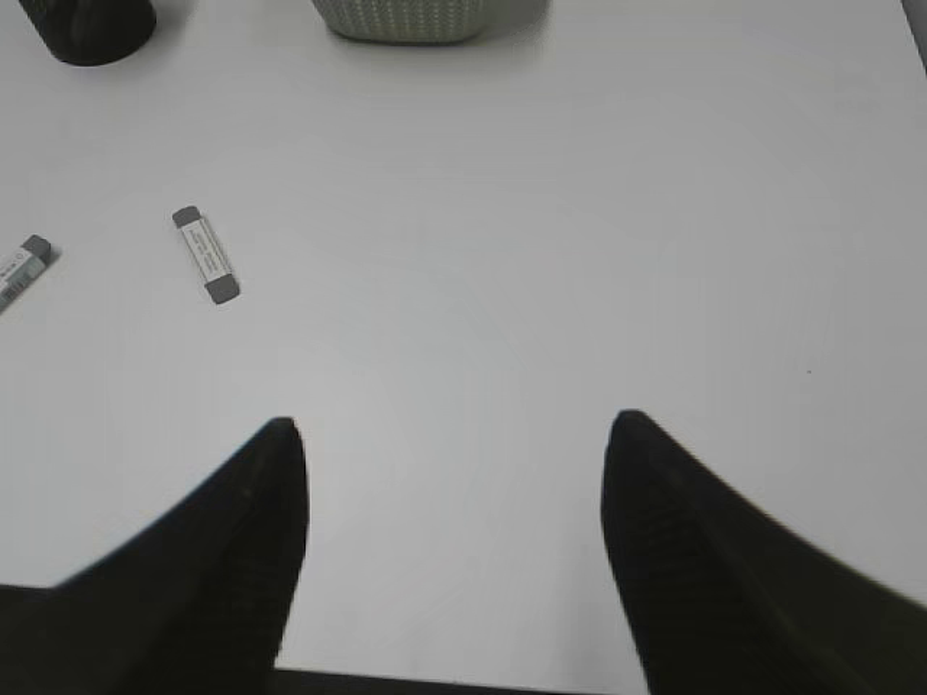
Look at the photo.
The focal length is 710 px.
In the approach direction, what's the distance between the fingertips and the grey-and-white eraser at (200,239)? 0.292 m
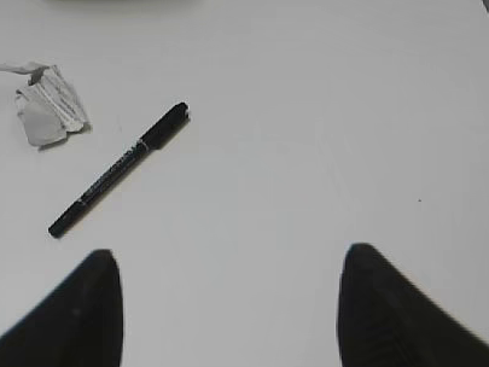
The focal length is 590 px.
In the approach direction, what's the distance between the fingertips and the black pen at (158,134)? 0.302 m
